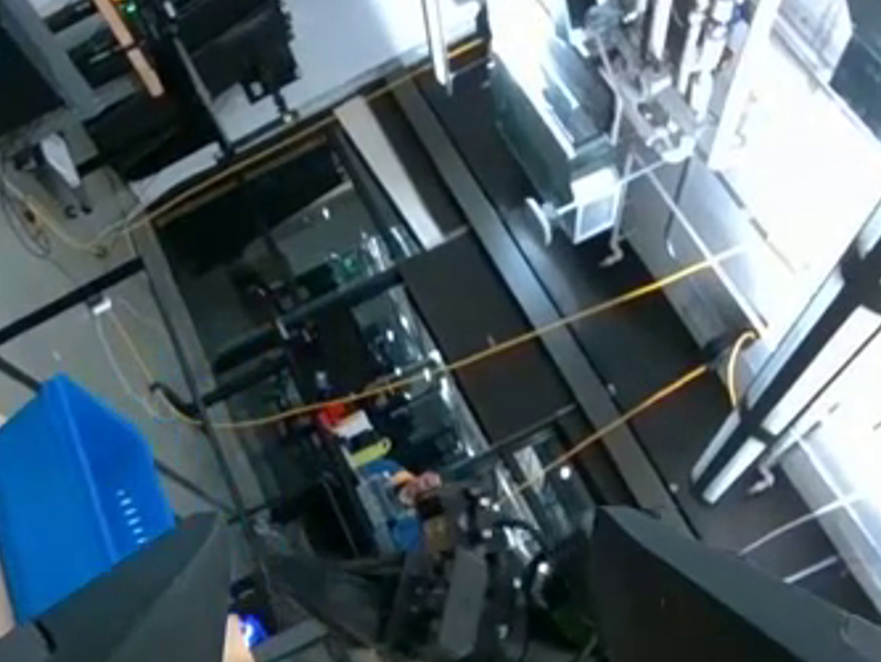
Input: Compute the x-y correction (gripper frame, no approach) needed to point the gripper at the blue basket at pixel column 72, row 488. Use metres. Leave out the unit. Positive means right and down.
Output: (-0.140, 0.132)
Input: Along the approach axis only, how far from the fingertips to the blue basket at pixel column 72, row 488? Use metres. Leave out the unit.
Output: 0.290
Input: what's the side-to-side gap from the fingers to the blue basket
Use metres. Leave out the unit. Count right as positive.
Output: -0.140
